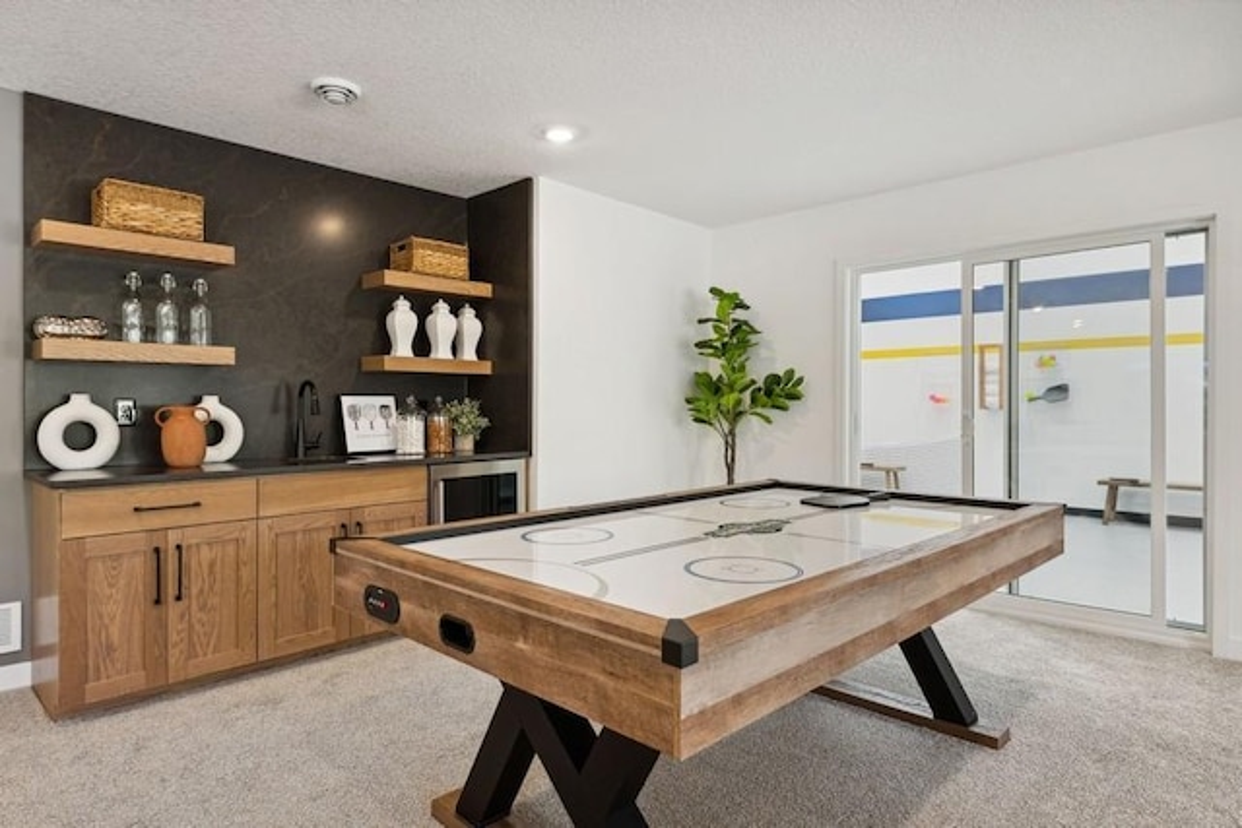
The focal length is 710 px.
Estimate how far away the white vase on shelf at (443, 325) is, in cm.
413.3
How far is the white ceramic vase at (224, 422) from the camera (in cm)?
337.5
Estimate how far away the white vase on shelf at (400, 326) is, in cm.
402.0
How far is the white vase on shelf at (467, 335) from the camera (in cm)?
425.0
